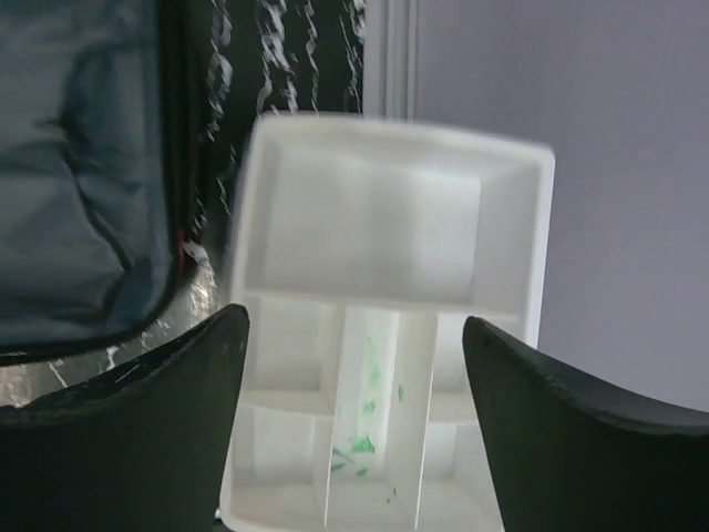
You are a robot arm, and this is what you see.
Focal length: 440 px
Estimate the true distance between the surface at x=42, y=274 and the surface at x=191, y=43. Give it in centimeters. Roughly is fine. approx 27 cm
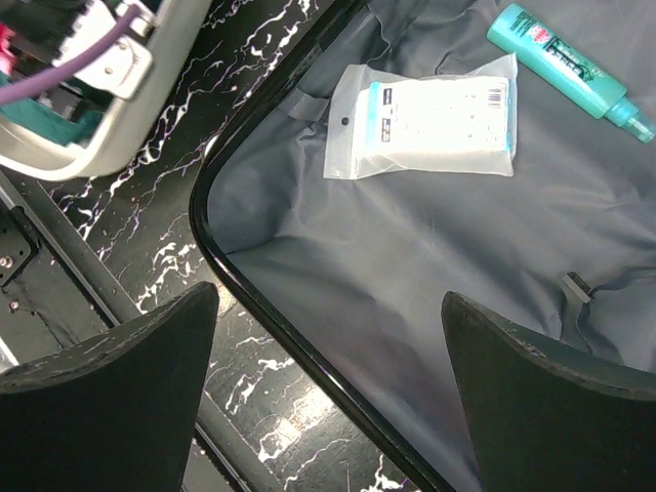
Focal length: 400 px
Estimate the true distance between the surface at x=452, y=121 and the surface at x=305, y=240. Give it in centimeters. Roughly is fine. approx 18 cm
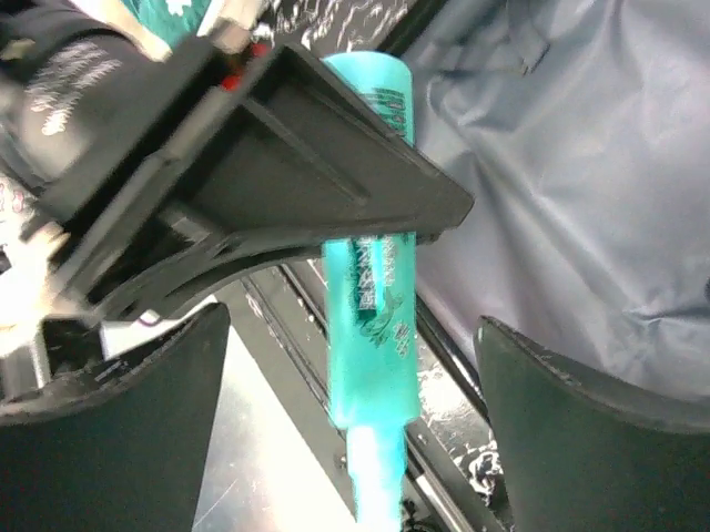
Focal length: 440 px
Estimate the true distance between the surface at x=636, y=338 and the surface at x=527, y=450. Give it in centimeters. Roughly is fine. approx 32 cm
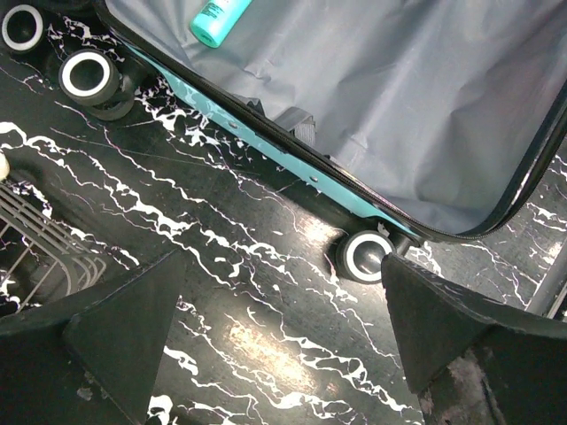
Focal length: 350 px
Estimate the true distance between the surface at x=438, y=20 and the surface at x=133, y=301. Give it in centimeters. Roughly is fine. approx 44 cm
